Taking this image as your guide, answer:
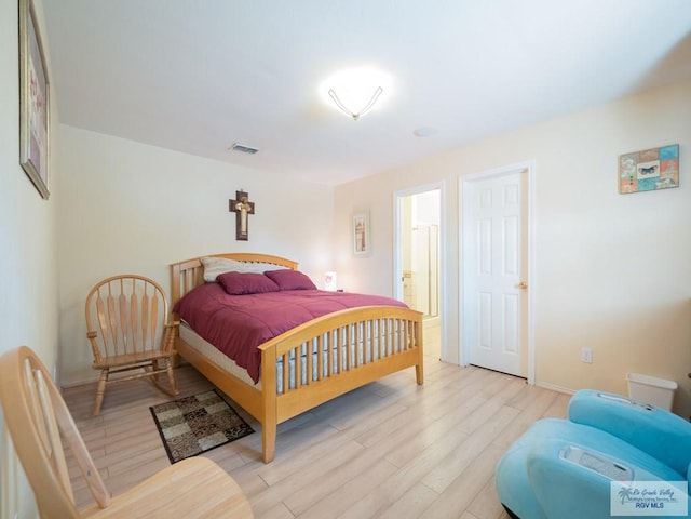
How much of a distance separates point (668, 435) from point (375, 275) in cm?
316

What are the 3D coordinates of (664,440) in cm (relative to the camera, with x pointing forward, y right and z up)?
(131, 142, -80)

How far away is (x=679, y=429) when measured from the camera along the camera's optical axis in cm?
131

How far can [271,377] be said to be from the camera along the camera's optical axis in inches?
68.3

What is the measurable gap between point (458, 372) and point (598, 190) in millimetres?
2048

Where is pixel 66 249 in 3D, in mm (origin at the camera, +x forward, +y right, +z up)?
(2725, -2573, 95)

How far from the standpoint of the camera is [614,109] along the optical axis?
2.32 metres

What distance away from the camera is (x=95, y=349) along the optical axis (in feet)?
7.52

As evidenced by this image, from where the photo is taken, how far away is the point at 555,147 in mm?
2596

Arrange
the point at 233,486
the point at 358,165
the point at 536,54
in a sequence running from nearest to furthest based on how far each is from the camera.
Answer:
the point at 233,486 < the point at 536,54 < the point at 358,165

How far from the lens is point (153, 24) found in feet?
5.12

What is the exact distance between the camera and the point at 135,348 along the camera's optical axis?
2.78 m

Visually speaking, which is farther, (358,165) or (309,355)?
(358,165)

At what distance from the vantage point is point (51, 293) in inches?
80.4

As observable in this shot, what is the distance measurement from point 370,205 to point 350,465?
3270 mm

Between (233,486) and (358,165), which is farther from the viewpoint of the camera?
(358,165)

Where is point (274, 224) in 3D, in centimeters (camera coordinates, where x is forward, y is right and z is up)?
(417, -100, 49)

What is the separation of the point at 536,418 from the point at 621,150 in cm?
214

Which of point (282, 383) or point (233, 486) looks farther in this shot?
point (282, 383)

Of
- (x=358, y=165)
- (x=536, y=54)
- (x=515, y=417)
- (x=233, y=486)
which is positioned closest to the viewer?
(x=233, y=486)

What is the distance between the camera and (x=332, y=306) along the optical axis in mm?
2307

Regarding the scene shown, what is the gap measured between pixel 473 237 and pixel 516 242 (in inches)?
17.1

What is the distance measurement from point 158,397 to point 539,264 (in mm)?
3556
